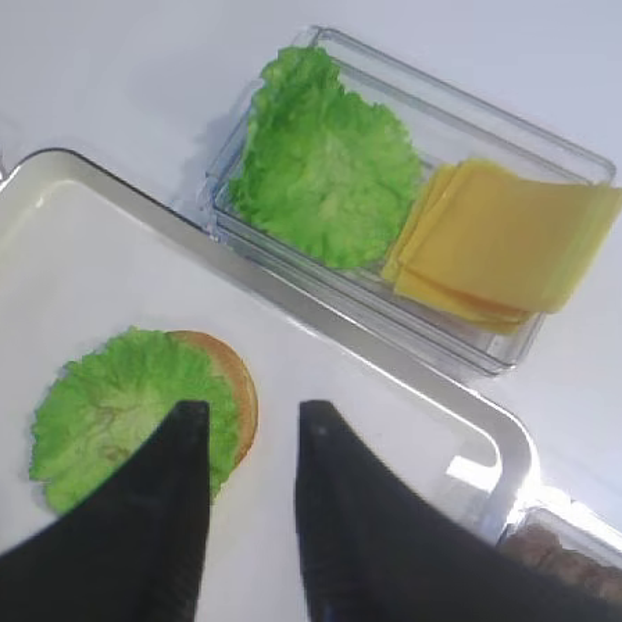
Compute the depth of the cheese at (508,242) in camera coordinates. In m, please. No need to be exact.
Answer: approx. 0.38 metres
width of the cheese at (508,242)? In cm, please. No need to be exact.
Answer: approx. 9 centimetres
